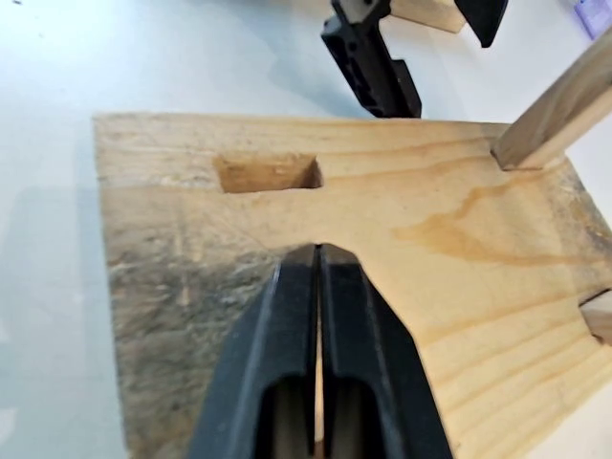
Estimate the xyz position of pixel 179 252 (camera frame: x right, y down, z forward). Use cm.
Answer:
(-3.9, 0.3, 8.6)

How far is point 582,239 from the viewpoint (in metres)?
0.162

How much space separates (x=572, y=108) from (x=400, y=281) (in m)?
0.117

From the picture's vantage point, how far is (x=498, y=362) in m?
0.114

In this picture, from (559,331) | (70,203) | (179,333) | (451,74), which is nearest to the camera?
(179,333)

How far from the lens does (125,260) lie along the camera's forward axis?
8.2cm

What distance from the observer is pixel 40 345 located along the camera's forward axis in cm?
9.1

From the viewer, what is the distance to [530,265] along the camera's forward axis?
0.454ft

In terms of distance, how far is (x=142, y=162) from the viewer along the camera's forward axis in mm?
93

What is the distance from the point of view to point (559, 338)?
130 mm

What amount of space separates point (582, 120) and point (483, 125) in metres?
0.044

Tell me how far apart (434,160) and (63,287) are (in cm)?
15.9

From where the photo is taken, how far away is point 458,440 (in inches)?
3.93

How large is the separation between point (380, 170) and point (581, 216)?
0.135 metres

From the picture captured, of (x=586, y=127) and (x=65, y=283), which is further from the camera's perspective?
(x=586, y=127)

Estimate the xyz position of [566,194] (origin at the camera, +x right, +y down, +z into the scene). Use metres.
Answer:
(0.149, -0.028, 0.168)

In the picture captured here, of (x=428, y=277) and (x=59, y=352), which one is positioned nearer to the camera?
(x=59, y=352)

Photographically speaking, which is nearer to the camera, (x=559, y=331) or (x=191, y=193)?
(x=191, y=193)

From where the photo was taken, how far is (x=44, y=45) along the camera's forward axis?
127 mm

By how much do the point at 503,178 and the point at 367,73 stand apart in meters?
0.090

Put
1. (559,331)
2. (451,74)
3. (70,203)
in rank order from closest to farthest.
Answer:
(70,203), (559,331), (451,74)

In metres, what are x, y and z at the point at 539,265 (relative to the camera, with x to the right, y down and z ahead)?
(0.111, 0.011, 0.141)

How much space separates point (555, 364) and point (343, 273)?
11.8 cm
